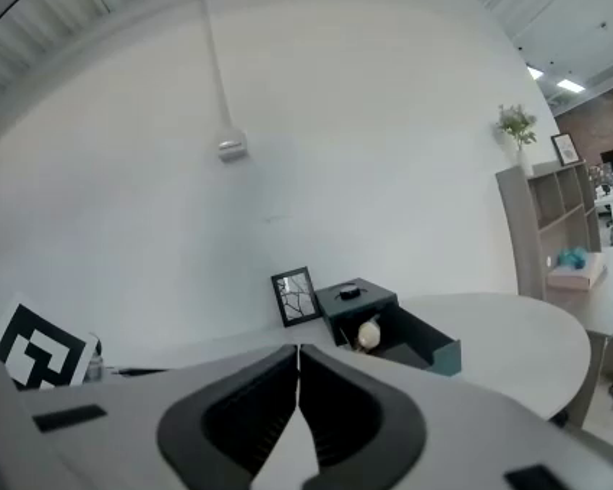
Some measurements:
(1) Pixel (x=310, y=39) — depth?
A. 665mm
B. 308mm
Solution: A
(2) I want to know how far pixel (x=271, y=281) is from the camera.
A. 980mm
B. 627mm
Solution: B
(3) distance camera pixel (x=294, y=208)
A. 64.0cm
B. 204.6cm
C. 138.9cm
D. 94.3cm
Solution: A
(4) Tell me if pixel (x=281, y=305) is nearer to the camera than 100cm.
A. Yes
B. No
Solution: A
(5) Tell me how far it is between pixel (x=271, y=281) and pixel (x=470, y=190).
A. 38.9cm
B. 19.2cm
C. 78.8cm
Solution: C
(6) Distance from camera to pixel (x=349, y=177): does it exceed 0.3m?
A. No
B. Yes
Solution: B
